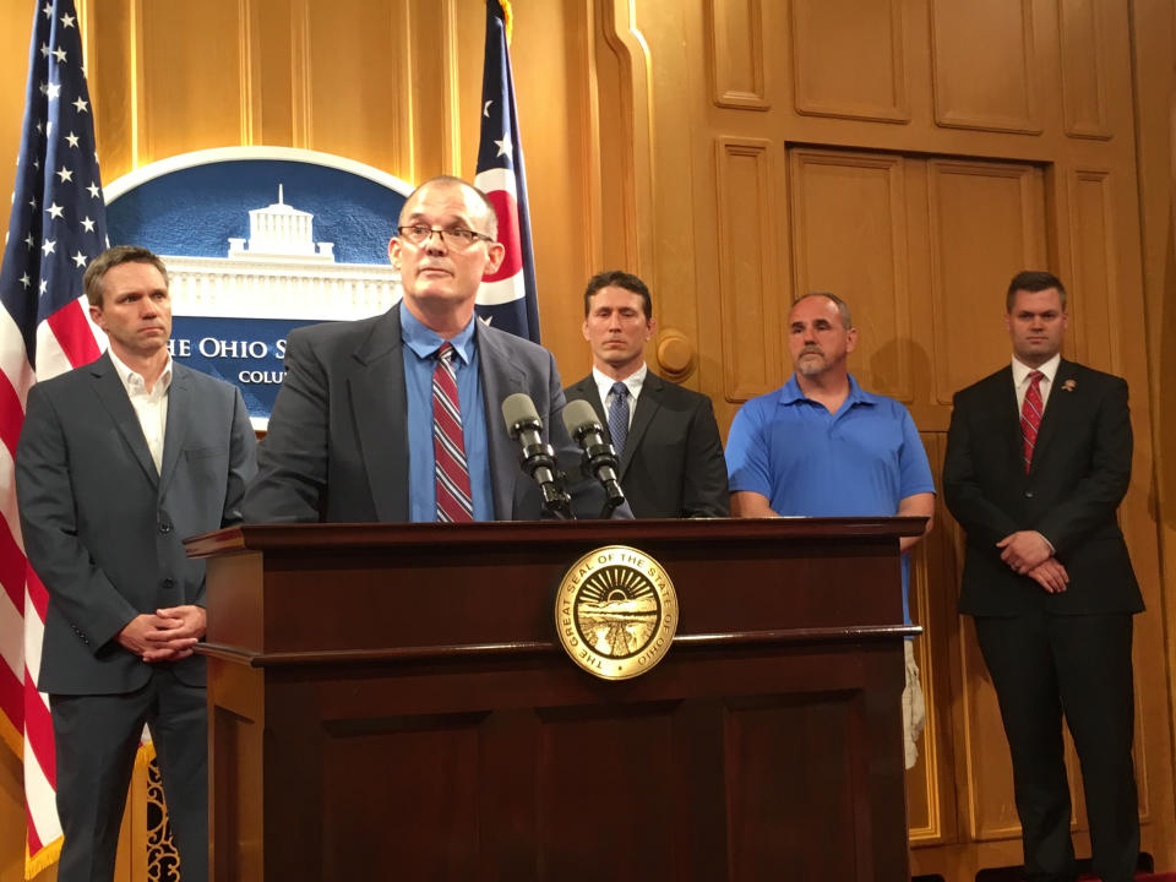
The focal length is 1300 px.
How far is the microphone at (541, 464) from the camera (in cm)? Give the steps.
Edge pixels: (511, 395), (564, 520)
Physical span parallel to the image plane ≈ 20.5 cm
Span in the image = sqrt((564 - 511)^2 + (520 - 395)^2) = 136 px
Distance = focal length * physical span / span in the image = 1300 * 20.5 / 136 = 196.0 cm
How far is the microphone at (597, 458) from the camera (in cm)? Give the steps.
Edge pixels: (572, 400), (619, 506)
Physical span parallel to the image plane ≈ 18.2 cm
Span in the image = sqrt((619 - 572)^2 + (506 - 400)^2) = 116 px
Distance = focal length * physical span / span in the image = 1300 * 18.2 / 116 = 204.0 cm
